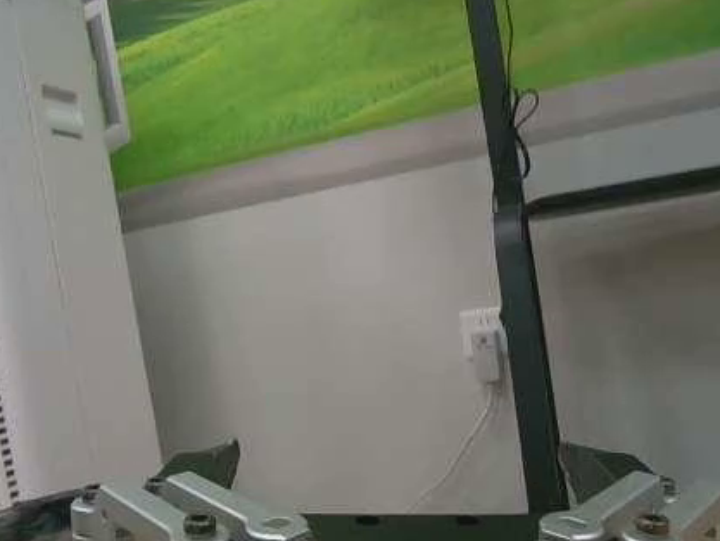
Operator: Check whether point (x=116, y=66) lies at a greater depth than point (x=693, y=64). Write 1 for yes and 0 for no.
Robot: 1
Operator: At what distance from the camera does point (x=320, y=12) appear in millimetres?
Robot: 1213
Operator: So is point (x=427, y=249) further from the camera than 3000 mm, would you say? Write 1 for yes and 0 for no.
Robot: 0
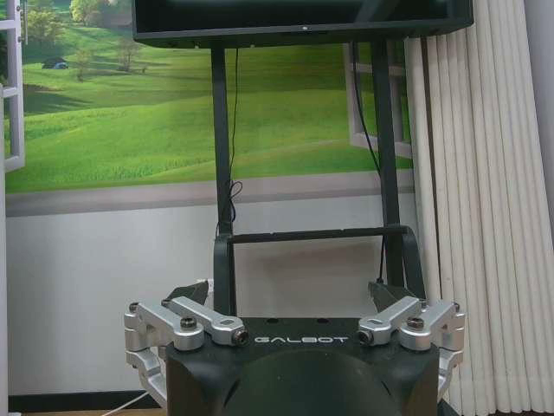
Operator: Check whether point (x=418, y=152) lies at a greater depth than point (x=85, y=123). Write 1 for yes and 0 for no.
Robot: 0
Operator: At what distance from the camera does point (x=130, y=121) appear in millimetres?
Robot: 1187
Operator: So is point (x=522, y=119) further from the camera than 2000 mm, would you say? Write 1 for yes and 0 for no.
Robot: 0
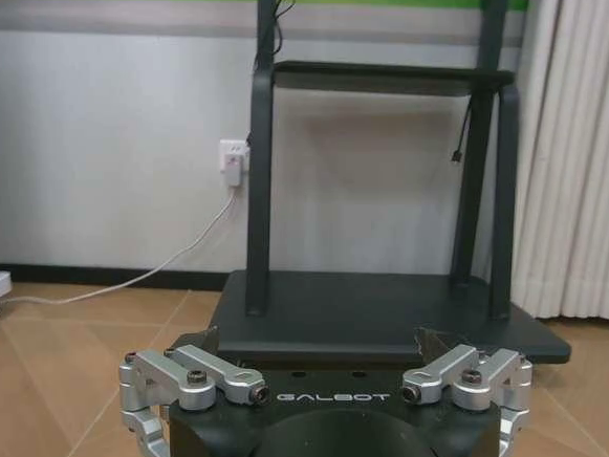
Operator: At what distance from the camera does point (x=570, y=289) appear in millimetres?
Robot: 1019
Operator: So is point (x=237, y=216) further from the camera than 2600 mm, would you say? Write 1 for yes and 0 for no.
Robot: 0
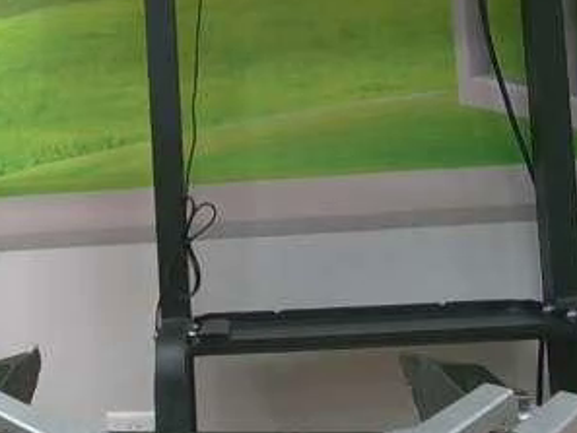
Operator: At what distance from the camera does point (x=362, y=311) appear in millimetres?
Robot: 1082
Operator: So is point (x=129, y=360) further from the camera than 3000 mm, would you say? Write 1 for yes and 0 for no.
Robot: 0
